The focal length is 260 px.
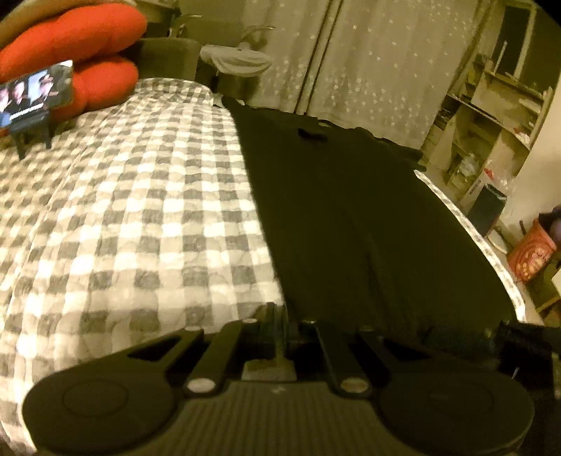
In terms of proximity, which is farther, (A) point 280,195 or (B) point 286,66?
(B) point 286,66

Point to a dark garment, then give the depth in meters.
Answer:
(351, 218), 0.264 meters

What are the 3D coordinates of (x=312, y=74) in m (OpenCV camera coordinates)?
(0.262, -1.253, 1.603)

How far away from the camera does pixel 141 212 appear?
0.658 feet

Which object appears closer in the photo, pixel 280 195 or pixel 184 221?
pixel 184 221

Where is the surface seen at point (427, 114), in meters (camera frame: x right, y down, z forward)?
(1.321, -1.167, 1.810)

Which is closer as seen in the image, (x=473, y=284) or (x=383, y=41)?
(x=473, y=284)

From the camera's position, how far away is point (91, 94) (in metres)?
0.336

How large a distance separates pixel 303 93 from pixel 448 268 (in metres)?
1.872

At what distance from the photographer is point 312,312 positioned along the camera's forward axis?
0.172m

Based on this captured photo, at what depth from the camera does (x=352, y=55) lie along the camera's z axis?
1.492 m

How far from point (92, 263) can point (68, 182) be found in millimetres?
133

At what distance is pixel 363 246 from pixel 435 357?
17.4cm

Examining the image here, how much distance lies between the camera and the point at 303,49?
4.846ft

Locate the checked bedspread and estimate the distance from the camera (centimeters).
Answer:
(140, 210), 20.2 centimeters

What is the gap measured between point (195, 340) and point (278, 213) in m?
0.168

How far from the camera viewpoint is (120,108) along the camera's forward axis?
0.380 metres

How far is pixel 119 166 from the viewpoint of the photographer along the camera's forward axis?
0.237m

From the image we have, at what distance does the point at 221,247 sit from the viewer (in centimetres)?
20.1
